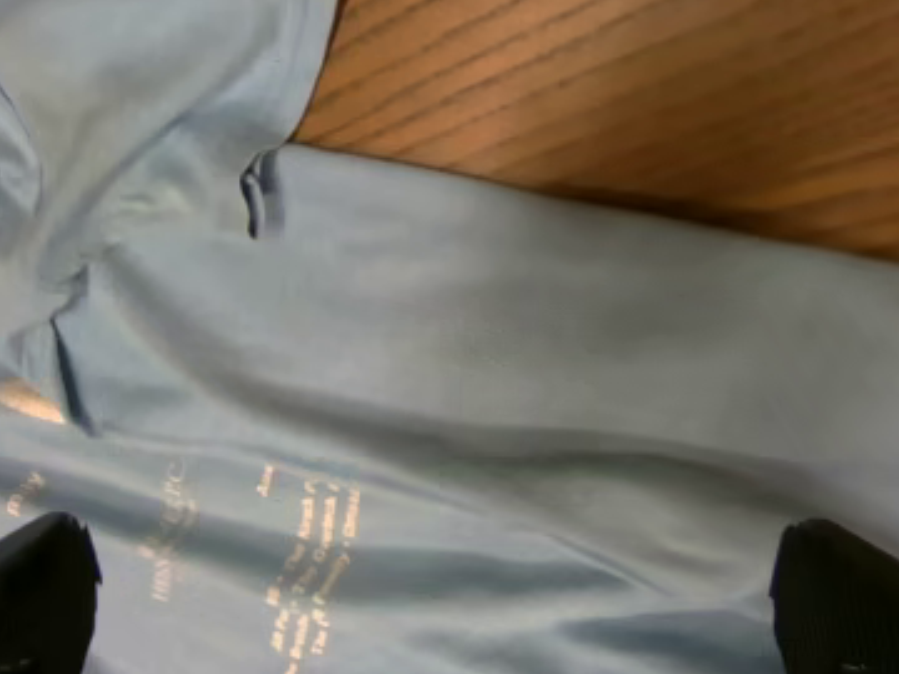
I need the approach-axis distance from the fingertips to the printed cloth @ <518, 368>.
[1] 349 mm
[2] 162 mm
[2]
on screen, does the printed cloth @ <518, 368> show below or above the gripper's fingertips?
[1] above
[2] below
[1]
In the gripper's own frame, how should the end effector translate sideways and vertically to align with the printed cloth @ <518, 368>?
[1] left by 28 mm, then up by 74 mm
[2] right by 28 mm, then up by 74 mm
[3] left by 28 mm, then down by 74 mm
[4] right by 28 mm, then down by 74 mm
[4]
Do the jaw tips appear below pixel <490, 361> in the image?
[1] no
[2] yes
[2]
